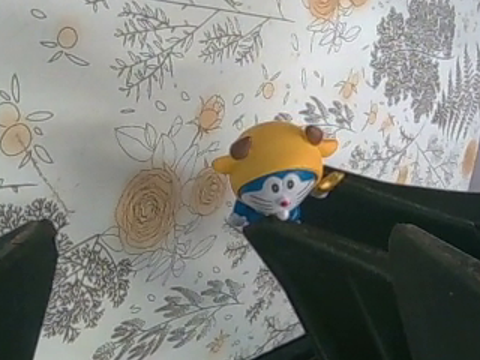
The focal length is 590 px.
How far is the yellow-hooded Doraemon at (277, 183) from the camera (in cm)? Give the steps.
Real size: about 3.0 cm
Endpoints: (272, 122), (280, 218)
Size in pixels = sqrt((280 - 272)^2 + (218 - 122)^2) = 96 px
Depth = focal length * real size / size in pixels = 590 * 3.0 / 96 = 18.4 cm
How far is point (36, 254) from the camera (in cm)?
13.6
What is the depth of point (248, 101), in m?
0.309
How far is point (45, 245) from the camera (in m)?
0.144
